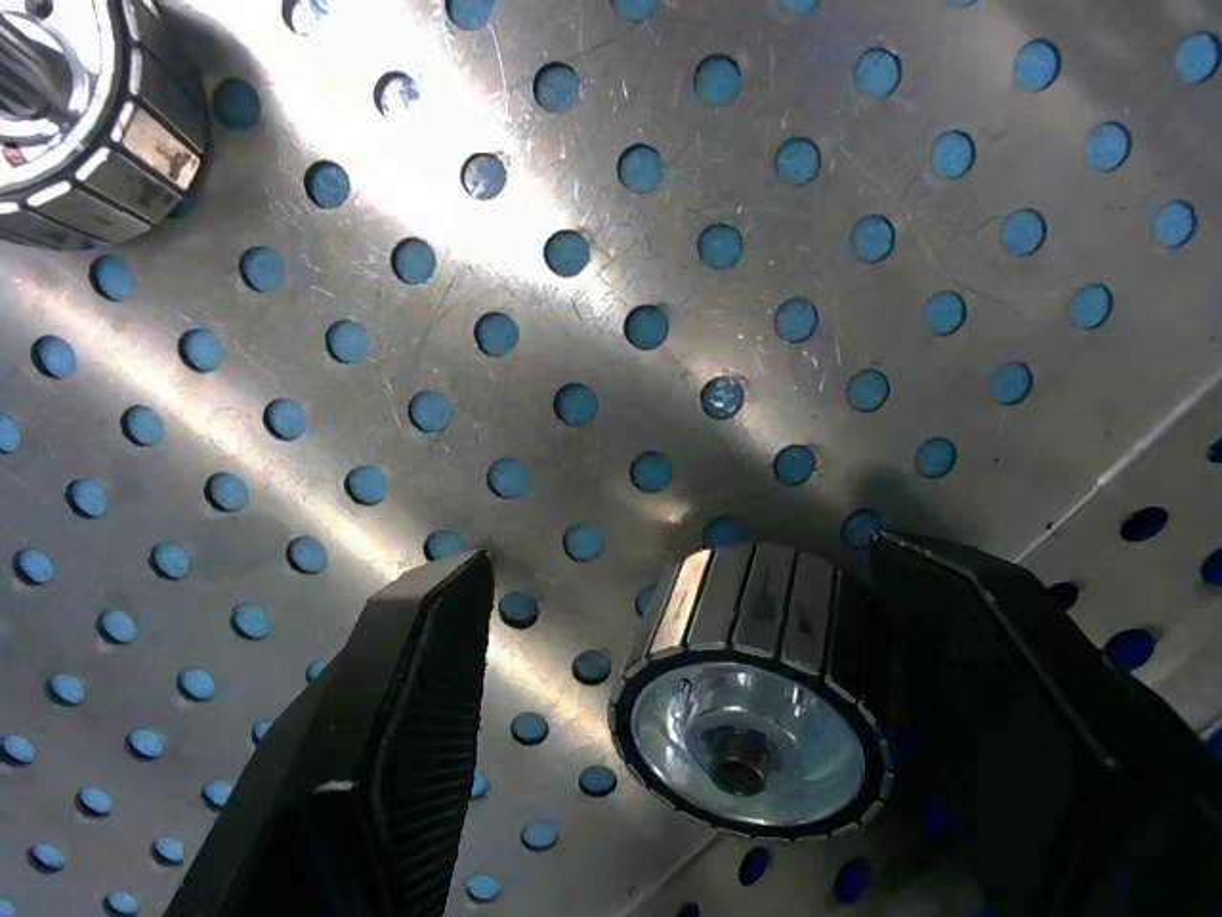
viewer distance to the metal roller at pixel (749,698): 95mm
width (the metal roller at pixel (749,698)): 36mm
